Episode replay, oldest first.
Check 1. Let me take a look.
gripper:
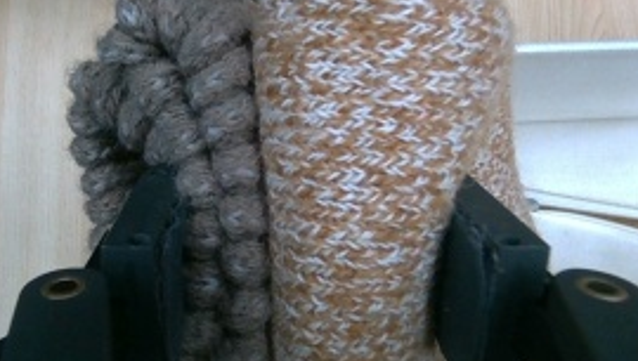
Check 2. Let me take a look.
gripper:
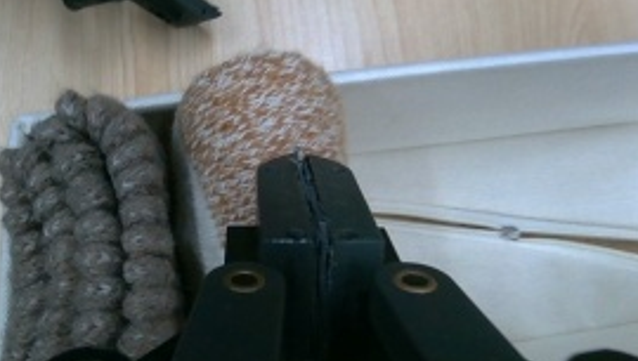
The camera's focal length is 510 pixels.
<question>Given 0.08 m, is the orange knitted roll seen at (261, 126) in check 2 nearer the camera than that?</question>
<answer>No.</answer>
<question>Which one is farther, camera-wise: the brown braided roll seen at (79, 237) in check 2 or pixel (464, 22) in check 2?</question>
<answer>Pixel (464, 22) in check 2 lies farther out.</answer>
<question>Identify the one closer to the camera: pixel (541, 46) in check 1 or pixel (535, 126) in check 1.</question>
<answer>Pixel (541, 46) in check 1 is the nearer one.</answer>
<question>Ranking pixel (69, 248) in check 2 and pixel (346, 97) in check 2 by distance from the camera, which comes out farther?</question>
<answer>I'd go with pixel (346, 97) in check 2.</answer>
